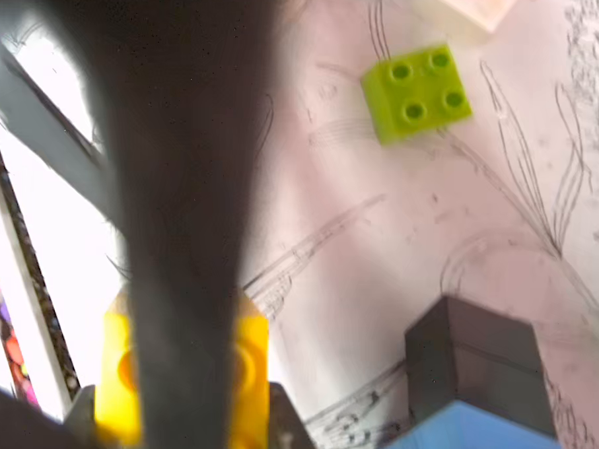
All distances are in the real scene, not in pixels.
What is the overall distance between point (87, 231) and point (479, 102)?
185 millimetres

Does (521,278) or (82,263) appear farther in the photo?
(521,278)

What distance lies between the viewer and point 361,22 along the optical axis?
21.3 cm

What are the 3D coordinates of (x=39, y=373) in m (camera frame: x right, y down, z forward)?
(-0.117, 0.064, 0.189)

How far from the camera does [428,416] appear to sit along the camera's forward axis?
18.6cm

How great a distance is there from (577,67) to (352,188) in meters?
0.11

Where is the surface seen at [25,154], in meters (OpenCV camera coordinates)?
(-0.130, -0.030, 0.187)

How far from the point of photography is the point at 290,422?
8.9cm

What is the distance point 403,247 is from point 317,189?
1.68 inches

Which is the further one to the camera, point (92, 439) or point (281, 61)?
point (281, 61)

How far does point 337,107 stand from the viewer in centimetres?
21.1

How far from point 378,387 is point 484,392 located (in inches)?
1.93

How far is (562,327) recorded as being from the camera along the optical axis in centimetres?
22.7

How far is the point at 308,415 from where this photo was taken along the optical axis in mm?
210

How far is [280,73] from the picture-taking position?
207 millimetres

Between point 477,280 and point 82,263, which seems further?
point 477,280

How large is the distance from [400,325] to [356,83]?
0.10m

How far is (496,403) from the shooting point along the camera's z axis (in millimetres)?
176

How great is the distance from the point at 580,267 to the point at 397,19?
0.407 ft

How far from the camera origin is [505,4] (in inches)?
7.96

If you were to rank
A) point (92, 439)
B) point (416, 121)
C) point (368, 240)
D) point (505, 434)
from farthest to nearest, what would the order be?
point (368, 240), point (416, 121), point (505, 434), point (92, 439)

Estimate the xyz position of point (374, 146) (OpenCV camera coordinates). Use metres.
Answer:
(0.031, -0.034, 0.214)

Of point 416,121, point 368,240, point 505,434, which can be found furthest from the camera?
point 368,240
